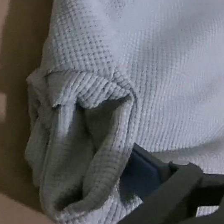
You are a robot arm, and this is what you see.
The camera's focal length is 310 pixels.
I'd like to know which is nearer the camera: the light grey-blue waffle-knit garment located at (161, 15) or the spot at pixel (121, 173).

The spot at pixel (121, 173)

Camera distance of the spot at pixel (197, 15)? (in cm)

22.7cm

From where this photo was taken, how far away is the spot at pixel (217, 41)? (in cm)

23.0cm

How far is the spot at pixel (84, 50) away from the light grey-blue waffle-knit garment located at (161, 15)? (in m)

0.097m

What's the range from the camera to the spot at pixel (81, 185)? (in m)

0.141m

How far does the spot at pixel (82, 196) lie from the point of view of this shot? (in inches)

5.6in

